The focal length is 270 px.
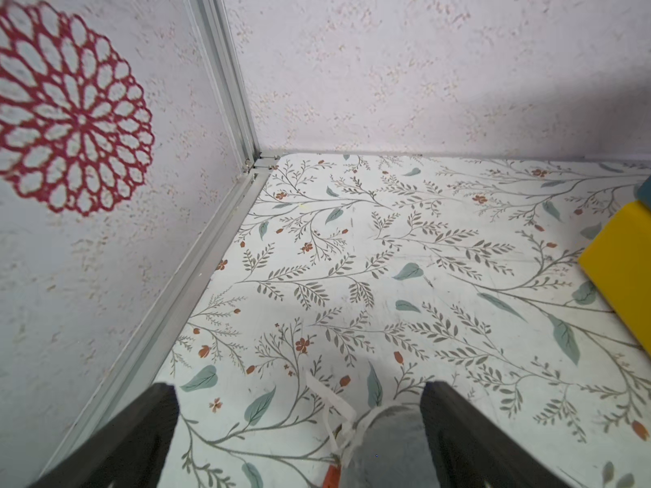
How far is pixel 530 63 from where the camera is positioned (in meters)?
0.35

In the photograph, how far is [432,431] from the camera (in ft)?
0.31

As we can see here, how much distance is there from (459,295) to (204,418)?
0.25 meters

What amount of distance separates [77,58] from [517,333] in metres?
0.45

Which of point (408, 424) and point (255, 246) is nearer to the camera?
point (408, 424)

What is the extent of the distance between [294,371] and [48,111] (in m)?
0.29

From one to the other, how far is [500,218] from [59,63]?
457mm

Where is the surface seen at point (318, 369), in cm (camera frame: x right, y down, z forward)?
(-0.7, 10.0, 23.5)

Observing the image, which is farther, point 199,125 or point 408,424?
point 199,125

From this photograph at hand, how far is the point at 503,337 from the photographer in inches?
9.52

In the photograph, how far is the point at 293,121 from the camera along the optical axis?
1.559 ft

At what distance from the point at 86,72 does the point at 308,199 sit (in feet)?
0.86

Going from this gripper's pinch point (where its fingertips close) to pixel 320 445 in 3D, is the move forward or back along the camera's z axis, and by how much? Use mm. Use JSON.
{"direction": "forward", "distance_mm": 105}

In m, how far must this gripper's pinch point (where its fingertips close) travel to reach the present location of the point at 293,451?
0.14

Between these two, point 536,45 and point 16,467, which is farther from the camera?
point 536,45

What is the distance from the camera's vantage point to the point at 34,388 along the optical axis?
0.23m

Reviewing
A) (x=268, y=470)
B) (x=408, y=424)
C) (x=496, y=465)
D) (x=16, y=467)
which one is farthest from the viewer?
(x=16, y=467)

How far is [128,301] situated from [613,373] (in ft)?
1.48

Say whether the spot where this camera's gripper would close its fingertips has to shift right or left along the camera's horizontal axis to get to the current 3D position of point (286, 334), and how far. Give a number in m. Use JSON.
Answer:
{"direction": "left", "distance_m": 0.031}

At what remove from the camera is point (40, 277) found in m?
0.22

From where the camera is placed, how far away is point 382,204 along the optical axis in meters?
0.36

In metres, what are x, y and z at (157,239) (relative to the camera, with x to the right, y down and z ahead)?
(-0.214, -0.005, 0.331)

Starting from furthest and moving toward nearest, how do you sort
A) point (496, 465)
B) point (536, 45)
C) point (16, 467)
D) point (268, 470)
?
1. point (536, 45)
2. point (16, 467)
3. point (268, 470)
4. point (496, 465)

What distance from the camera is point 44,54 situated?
20.5 cm

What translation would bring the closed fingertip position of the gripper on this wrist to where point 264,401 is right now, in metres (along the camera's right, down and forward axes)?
(-0.044, 0.072, 0.126)

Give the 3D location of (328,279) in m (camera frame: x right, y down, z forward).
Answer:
(0.002, 0.035, 0.293)

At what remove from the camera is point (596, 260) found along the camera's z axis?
0.838 ft
